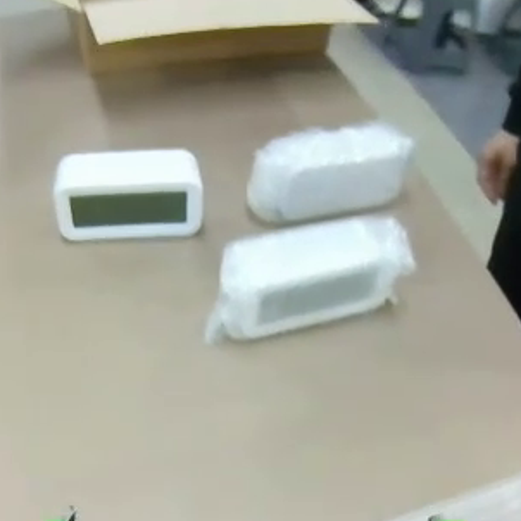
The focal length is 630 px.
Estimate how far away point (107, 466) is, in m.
0.463
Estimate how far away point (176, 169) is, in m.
0.551
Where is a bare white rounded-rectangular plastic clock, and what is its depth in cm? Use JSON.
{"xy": [125, 194], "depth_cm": 54.6}
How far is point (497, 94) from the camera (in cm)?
245.6
